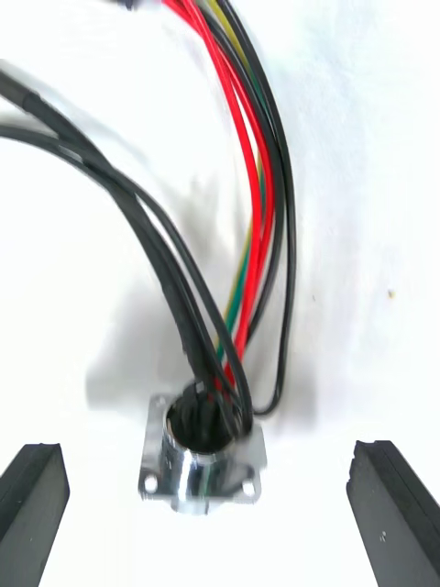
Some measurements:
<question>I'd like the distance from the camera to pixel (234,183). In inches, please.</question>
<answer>3.9 inches.</answer>
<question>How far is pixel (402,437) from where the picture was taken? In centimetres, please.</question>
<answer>11.7 centimetres.</answer>
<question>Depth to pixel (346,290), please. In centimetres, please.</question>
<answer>10.6 centimetres.</answer>
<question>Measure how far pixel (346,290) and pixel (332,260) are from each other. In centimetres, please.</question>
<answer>1.0 centimetres.</answer>
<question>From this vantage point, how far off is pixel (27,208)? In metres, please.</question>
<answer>0.104 metres.</answer>
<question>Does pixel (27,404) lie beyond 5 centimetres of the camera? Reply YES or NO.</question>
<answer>YES.</answer>
